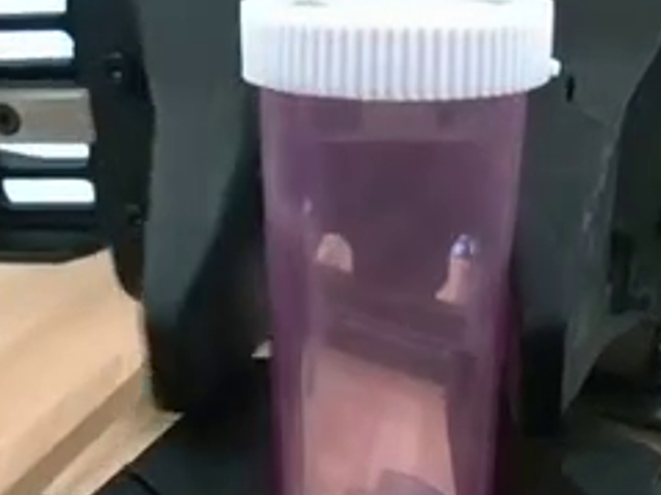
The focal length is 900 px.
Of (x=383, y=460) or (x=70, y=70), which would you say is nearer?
(x=383, y=460)

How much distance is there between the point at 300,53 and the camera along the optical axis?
0.071 m

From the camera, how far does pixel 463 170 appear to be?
0.240 feet

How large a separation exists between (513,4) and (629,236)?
0.246 feet

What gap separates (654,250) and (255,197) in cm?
7.3

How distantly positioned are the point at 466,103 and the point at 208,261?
0.102 feet

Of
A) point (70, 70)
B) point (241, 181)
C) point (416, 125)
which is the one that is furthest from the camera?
point (70, 70)

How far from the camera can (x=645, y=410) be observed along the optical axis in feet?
1.686

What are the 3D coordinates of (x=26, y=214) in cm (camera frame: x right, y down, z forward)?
(-6.1, -0.7, 17.7)

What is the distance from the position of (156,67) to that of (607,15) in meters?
0.061

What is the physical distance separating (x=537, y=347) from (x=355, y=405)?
1.7 cm

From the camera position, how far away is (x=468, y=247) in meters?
0.076

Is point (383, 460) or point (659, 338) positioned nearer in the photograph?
point (383, 460)

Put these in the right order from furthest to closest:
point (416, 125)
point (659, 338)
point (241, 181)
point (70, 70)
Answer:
point (659, 338) > point (70, 70) > point (241, 181) > point (416, 125)

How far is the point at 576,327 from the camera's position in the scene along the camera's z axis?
85 mm

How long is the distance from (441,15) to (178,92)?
0.053 meters

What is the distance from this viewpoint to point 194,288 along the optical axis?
85 millimetres

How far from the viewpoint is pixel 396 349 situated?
0.078 meters

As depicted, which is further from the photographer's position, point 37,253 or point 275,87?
point 37,253

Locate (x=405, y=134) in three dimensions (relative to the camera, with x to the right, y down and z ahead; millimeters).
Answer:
(6, -9, 71)

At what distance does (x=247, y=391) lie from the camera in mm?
94

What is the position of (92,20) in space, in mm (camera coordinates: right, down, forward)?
(-37, -36, 138)

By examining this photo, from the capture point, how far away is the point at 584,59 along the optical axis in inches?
4.65
